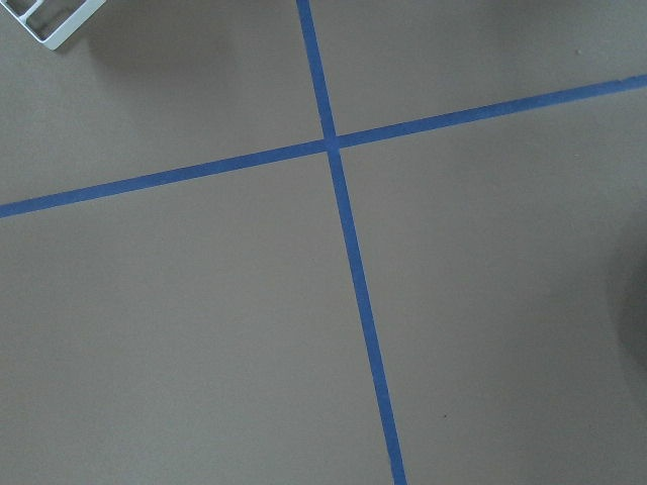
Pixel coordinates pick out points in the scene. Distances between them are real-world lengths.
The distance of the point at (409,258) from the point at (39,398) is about 31.4 cm.
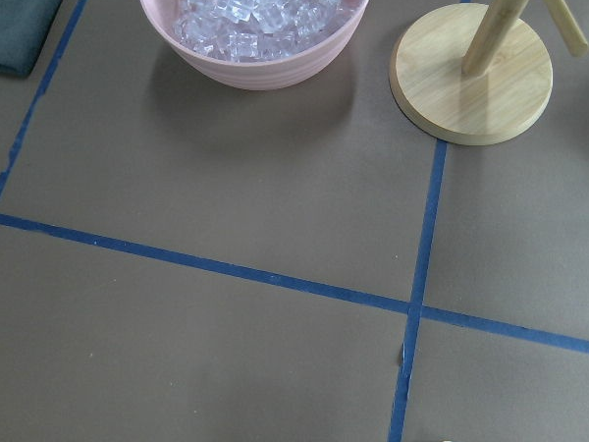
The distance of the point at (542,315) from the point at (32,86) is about 52.3 cm.
